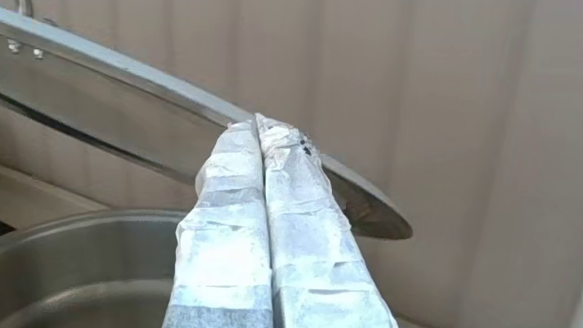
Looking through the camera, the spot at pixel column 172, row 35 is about 19.1 inches away.
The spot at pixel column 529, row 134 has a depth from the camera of 14.7 inches.
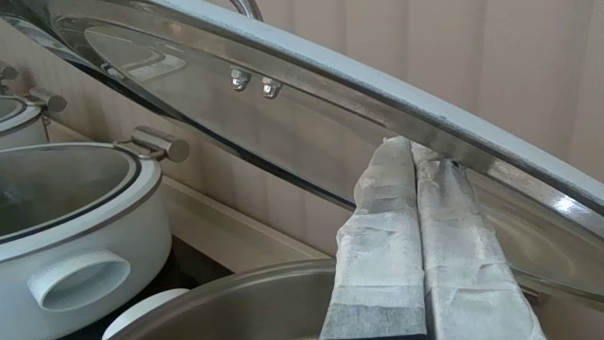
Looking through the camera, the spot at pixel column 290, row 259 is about 23.5 inches away.
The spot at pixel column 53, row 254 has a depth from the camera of 18.7 inches.
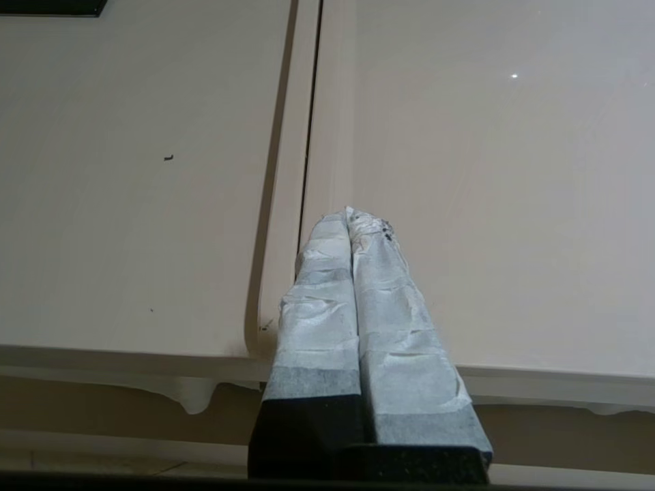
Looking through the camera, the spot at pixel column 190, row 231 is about 9.6 inches away.
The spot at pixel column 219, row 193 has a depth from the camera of 10.1 inches.
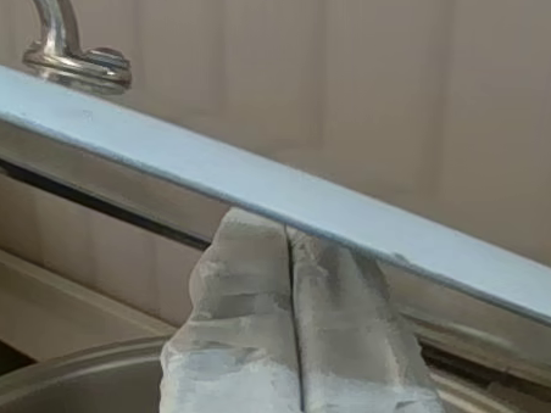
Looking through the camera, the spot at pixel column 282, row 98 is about 18.1 inches away.
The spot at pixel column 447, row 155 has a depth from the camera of 15.9 inches.
